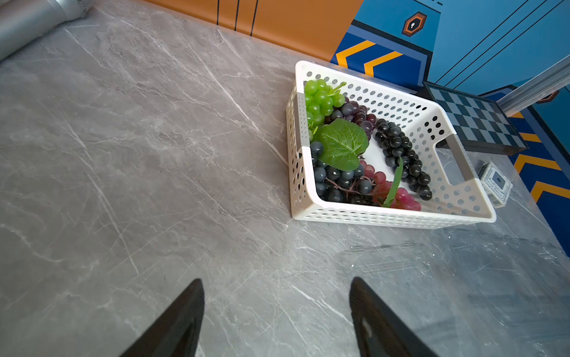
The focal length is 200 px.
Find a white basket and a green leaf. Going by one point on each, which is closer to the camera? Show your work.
White basket: pixel (460, 203), depth ~ 31.7 cm
Green leaf: pixel (343, 139), depth ~ 27.1 cm
Depths: 27.1 < 31.7
Answer: green leaf
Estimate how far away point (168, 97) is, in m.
0.29
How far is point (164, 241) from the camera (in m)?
0.22
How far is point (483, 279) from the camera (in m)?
0.34
